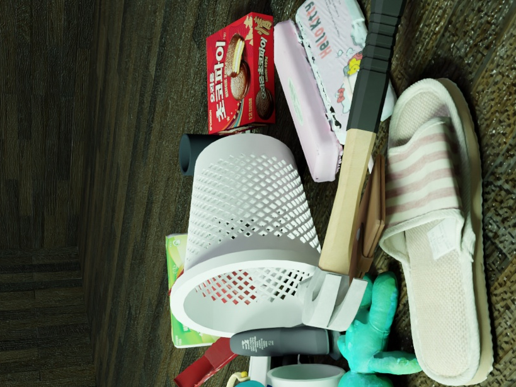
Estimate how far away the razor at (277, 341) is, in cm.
69.0
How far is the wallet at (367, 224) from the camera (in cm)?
55.1
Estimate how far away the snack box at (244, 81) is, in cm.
87.1
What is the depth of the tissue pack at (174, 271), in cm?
102.8
